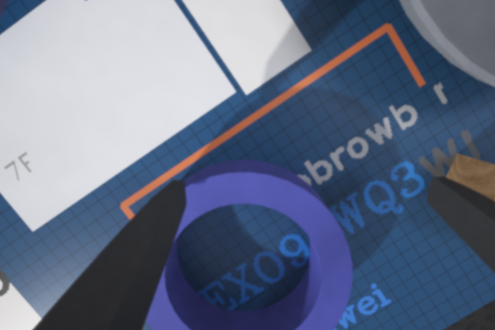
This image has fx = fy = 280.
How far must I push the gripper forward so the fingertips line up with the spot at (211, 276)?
1.7 cm

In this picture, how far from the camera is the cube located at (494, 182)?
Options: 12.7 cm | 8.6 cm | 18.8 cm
12.7 cm

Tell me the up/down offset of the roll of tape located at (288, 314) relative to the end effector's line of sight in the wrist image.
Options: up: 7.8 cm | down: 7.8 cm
down: 7.8 cm

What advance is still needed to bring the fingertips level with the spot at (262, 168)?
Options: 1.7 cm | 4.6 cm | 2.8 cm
1.7 cm

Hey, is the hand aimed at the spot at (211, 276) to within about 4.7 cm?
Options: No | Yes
No

